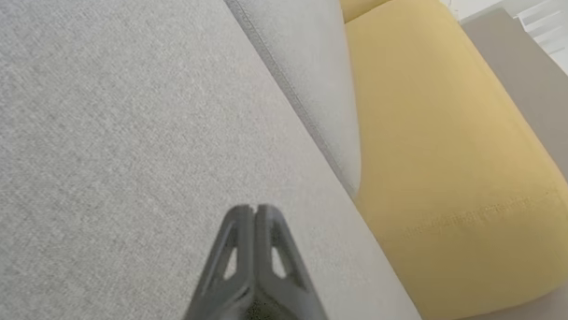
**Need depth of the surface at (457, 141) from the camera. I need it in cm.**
~95.4 cm.

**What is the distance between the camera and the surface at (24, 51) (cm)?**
~19.6 cm.

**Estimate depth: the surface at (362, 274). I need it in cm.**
~48.4 cm.

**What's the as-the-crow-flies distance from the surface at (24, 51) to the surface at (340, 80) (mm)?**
~831 mm.

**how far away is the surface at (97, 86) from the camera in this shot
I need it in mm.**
~229 mm.

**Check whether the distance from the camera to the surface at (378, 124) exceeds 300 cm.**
No.

